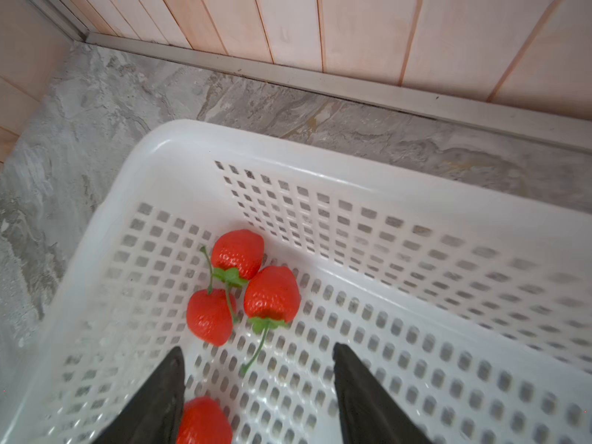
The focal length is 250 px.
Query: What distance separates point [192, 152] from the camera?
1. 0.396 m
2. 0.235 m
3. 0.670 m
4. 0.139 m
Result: 4
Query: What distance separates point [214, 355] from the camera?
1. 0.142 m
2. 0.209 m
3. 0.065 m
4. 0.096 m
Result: 2
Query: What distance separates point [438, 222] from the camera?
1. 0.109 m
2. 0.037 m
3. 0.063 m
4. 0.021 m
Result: 1
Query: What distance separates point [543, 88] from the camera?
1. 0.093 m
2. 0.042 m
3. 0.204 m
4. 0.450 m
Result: 3
